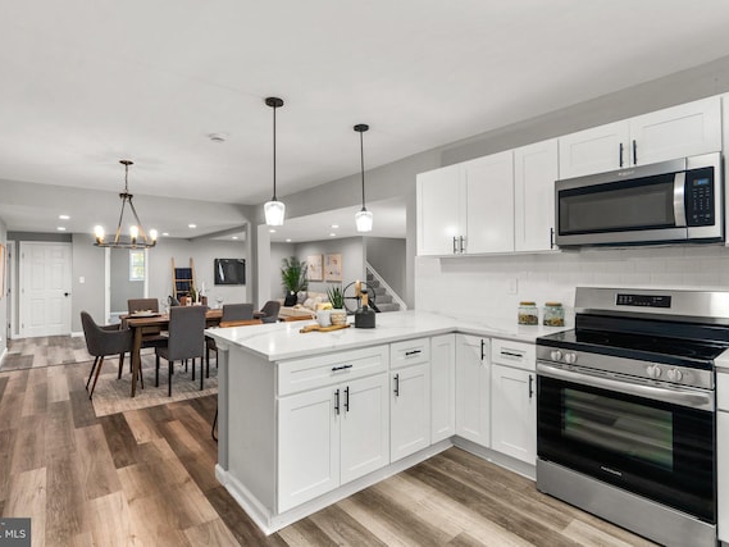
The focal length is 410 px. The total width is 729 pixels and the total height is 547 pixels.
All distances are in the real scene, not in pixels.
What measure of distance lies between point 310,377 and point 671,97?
8.64 ft

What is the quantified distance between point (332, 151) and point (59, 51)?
7.30ft

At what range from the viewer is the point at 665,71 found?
241cm

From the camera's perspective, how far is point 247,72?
7.68 ft

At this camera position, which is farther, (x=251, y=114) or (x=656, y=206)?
(x=251, y=114)

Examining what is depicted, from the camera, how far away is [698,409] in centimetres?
183

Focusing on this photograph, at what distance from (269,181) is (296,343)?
339cm

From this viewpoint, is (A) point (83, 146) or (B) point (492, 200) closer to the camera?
(B) point (492, 200)

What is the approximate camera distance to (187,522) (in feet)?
6.84

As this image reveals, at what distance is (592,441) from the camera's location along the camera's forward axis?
217 cm

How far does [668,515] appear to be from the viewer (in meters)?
1.92

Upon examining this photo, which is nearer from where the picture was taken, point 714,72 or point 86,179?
point 714,72

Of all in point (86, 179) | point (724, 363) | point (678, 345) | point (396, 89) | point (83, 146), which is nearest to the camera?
point (724, 363)

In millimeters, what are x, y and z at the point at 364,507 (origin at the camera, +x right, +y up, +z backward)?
(-2, -1287, -2243)

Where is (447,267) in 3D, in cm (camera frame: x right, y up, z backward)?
(74, 6, -369)

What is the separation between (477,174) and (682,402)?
6.20 feet

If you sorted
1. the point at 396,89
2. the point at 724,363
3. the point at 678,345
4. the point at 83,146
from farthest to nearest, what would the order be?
the point at 83,146 → the point at 396,89 → the point at 678,345 → the point at 724,363

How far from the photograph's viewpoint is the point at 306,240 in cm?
1100

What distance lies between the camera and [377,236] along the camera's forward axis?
987 centimetres

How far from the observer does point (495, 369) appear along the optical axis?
8.68ft

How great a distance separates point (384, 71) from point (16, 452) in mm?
3616

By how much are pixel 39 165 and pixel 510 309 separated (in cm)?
485

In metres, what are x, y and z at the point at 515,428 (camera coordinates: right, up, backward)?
(0.93, -0.96, -2.55)
